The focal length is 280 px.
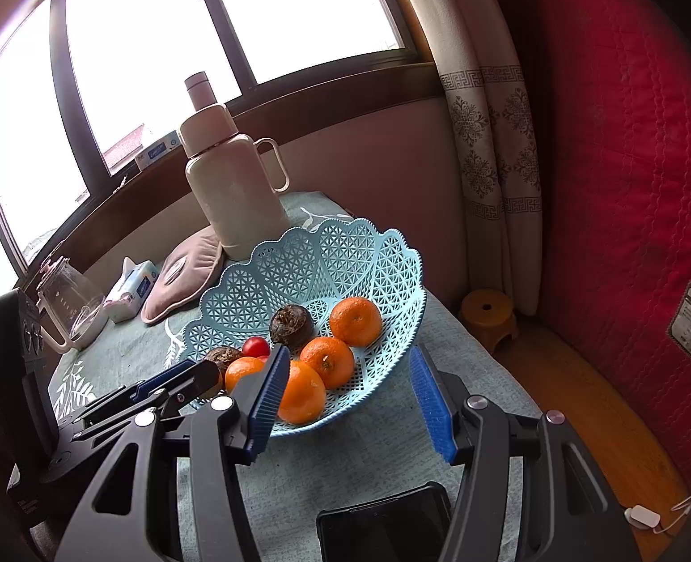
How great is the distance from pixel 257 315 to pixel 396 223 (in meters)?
0.620

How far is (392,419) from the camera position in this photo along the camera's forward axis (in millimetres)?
162

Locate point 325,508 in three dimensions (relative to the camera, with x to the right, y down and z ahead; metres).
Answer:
(-0.013, 0.140, 0.127)

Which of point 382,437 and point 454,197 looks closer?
point 382,437

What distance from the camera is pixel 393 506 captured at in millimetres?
108

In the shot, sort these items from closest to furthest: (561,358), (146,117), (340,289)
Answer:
(340,289) < (146,117) < (561,358)

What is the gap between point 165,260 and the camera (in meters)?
0.513

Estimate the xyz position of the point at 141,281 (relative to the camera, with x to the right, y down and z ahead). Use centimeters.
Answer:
(-40.9, 0.1, 44.1)

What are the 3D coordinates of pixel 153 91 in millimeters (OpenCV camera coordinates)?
(-548, -541, 494)

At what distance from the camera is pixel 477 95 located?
535 millimetres

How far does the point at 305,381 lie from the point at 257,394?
0.071 meters

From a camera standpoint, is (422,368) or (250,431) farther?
(422,368)

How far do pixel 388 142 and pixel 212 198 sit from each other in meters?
0.517

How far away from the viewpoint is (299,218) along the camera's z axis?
1.549 ft

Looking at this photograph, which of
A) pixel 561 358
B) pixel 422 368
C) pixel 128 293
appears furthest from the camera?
pixel 561 358

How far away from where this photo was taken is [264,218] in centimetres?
40.8

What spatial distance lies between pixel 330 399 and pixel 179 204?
0.609 metres

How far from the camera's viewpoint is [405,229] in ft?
2.718

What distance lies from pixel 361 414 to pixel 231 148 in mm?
369

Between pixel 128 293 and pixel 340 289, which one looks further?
pixel 128 293

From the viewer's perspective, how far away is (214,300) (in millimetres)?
262

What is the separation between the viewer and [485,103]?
544 mm

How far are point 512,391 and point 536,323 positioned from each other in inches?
38.82
